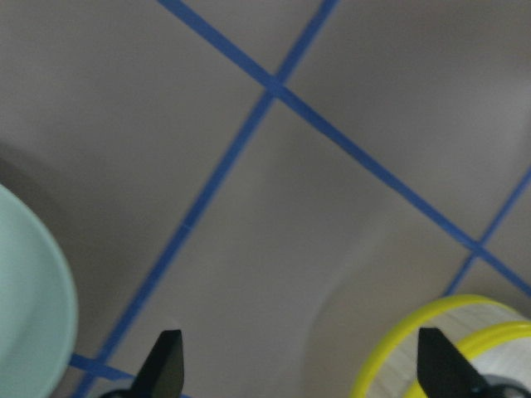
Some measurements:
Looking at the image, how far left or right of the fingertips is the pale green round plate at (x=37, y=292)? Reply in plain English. Probably 16.0 cm left.
